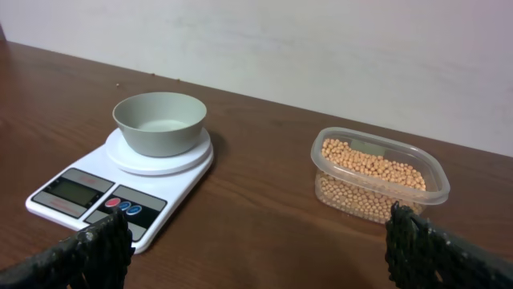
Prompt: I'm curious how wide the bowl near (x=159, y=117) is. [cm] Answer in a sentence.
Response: The bowl near (x=159, y=117) is roughly 10 cm across.

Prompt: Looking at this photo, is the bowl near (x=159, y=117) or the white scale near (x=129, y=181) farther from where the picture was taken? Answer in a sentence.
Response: Between the white scale near (x=129, y=181) and the bowl near (x=159, y=117), the one that lies farther from the camera is the bowl.

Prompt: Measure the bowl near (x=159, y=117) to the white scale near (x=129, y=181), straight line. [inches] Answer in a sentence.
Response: Taking depth into account, the bowl near (x=159, y=117) and the white scale near (x=129, y=181) are 5 in apart.

